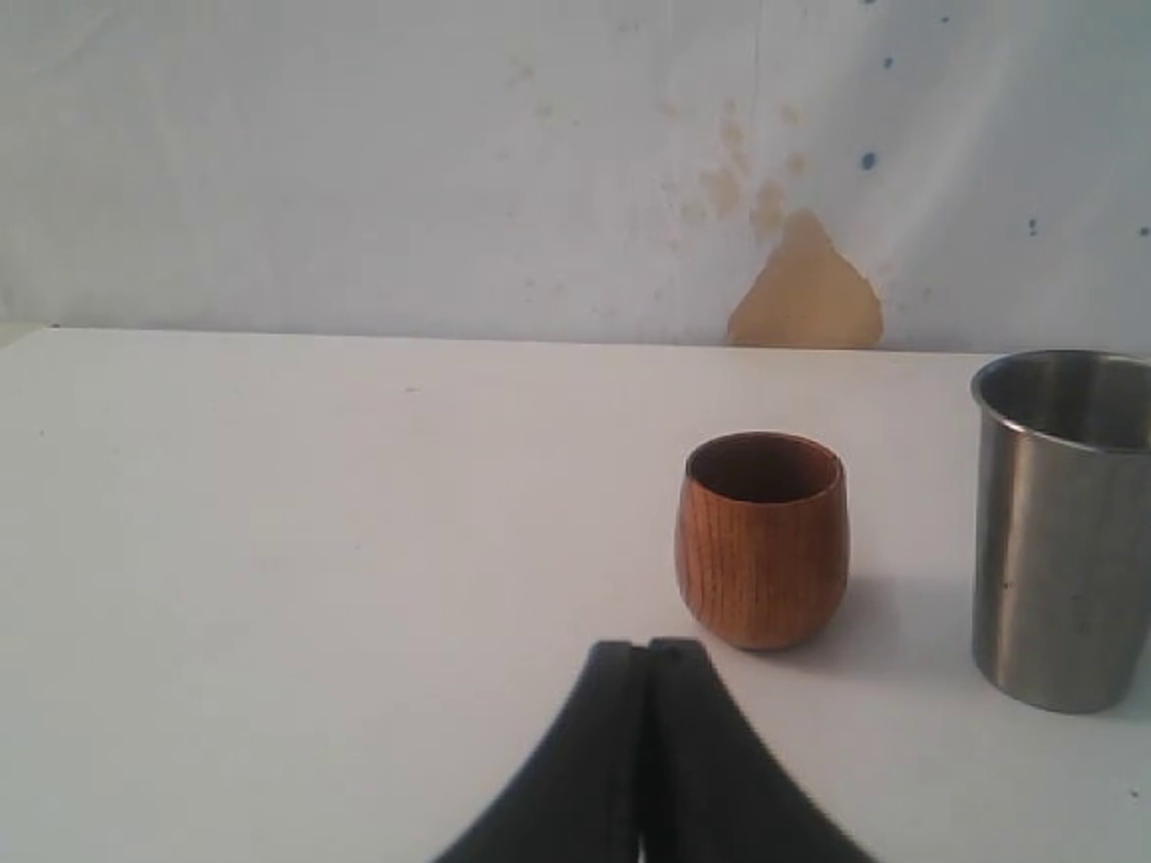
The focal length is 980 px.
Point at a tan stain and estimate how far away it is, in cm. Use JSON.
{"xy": [812, 299], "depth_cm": 68.3}
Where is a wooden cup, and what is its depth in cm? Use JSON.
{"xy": [762, 517], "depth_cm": 39.1}
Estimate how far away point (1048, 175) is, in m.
0.621
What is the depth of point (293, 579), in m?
0.472
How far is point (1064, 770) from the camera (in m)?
0.363
